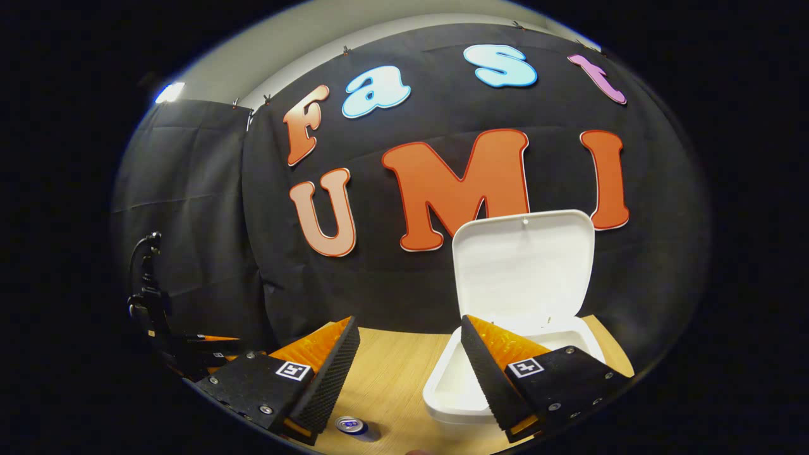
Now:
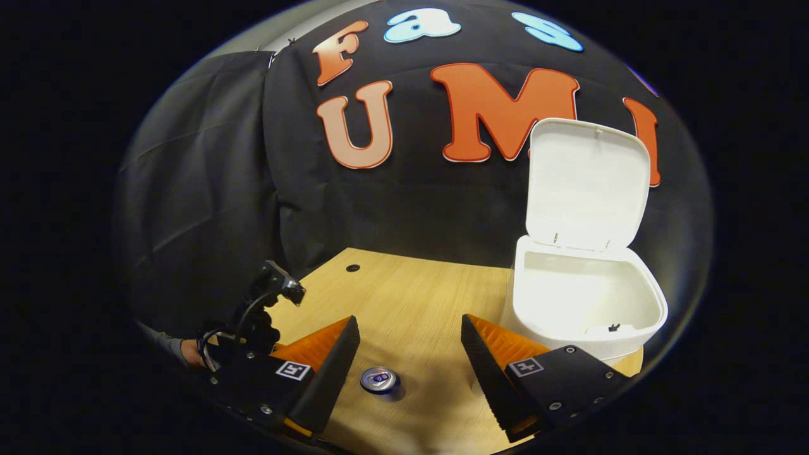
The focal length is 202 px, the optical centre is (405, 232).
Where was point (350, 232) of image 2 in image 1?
[330, 310]
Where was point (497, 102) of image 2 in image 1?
[444, 186]
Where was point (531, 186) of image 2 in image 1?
[459, 287]
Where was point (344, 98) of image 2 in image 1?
[311, 184]
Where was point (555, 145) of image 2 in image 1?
[480, 246]
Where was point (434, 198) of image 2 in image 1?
[399, 280]
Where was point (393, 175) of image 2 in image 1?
[360, 263]
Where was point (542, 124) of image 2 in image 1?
[466, 228]
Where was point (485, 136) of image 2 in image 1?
[436, 223]
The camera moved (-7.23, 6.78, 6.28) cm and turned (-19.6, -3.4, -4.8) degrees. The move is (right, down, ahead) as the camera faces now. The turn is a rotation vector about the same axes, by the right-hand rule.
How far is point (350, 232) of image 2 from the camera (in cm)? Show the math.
In image 1: (330, 310)
Lens distortion: too large to triangulate
Estimated depth ≈ 83.2 cm
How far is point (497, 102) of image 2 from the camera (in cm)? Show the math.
In image 1: (444, 186)
Lens distortion: too large to triangulate
Estimated depth ≈ 34.2 cm
